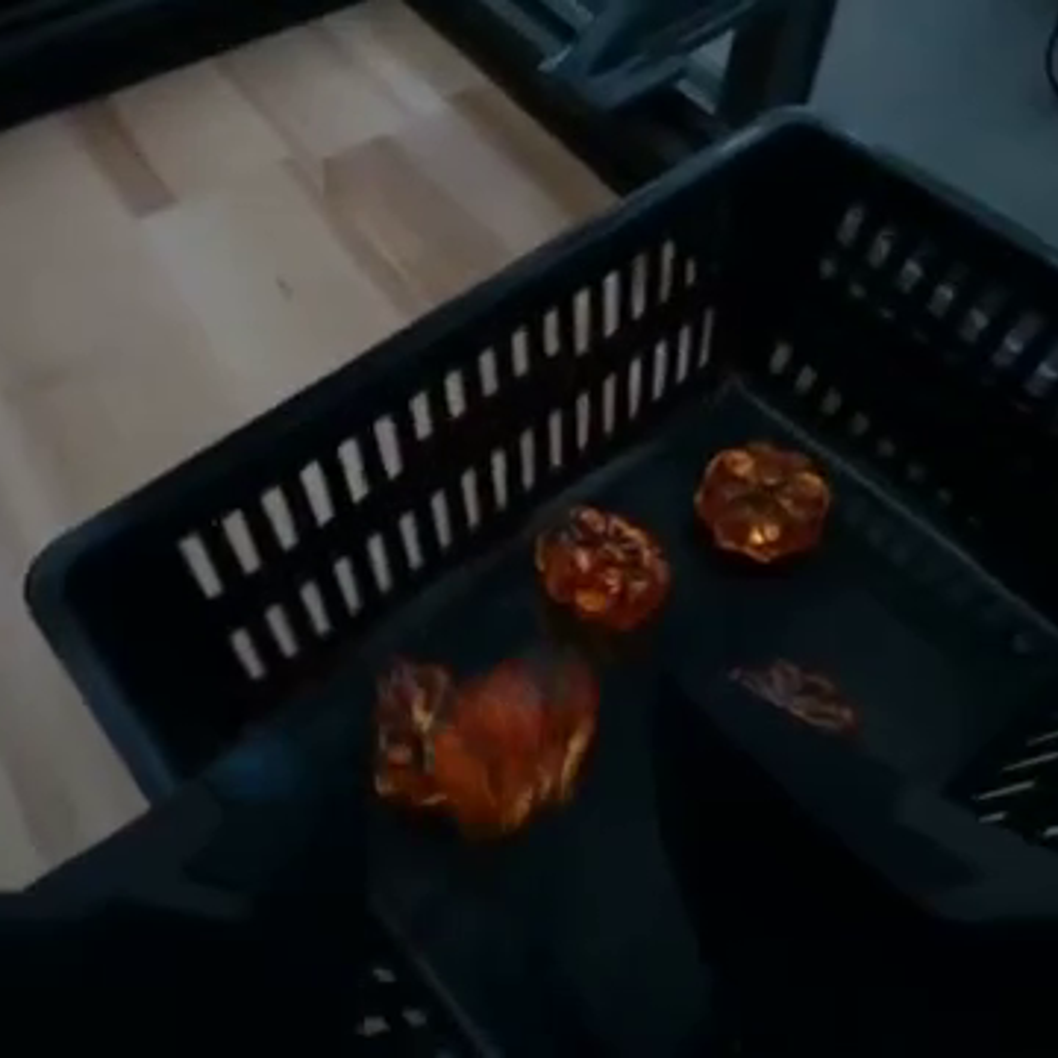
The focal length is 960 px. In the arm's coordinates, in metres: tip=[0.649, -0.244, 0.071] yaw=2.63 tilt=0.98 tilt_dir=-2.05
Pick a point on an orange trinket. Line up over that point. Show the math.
Orange trinket: pixel (483, 745)
Where the gripper would land: (505, 809)
Error right in the image: about -0.004 m
Error up in the image: about 0.008 m
Image right, in the arm's axes = (cos(yaw), sin(yaw)) = (cos(2.63), sin(2.63)) = (-0.872, 0.490)
Image up, in the arm's axes = (-sin(yaw), cos(yaw)) = (-0.490, -0.872)
Move = error right * image right + error up * image up = -0.004 * (-0.872, 0.490) + 0.008 * (-0.490, -0.872) = (0.000, -0.009) m
New position = tip + move = (0.649, -0.244) + (0.000, -0.009) = (0.649, -0.253) m
Length of the move = sqrt(0.000^2 + (-0.009)^2) = 0.009 m
Lined up to begin with (within 0.02 m)? 0.009 < 0.02, so yes
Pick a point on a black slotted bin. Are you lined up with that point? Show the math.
Black slotted bin: pixel (351, 504)
Where the gripper would land: (505, 809)
Error right in the image: about -0.022 m
Error up in the image: about 0.041 m
Image right, in the arm's axes = (cos(yaw), sin(yaw)) = (cos(2.63), sin(2.63)) = (-0.872, 0.490)
Image up, in the arm's axes = (-sin(yaw), cos(yaw)) = (-0.490, -0.872)
Move = error right * image right + error up * image up = -0.022 * (-0.872, 0.490) + 0.041 * (-0.490, -0.872) = (-0.001, -0.047) m
New position = tip + move = (0.649, -0.244) + (-0.001, -0.047) = (0.648, -0.291) m
Length of the move = sqrt((-0.001)^2 + (-0.047)^2) = 0.047 m
Lined up (within 0.02 m)? 0.047 >= 0.02, so no
